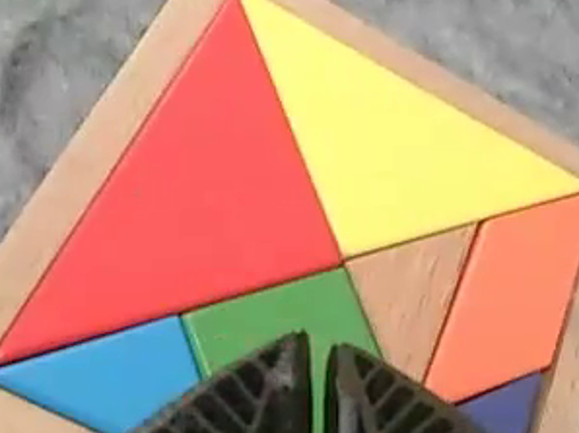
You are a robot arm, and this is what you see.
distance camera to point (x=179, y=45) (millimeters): 204
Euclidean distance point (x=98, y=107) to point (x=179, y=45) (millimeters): 25
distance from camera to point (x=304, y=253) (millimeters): 193
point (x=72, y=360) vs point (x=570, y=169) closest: point (x=72, y=360)
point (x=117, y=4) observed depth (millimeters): 208
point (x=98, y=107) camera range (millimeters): 192
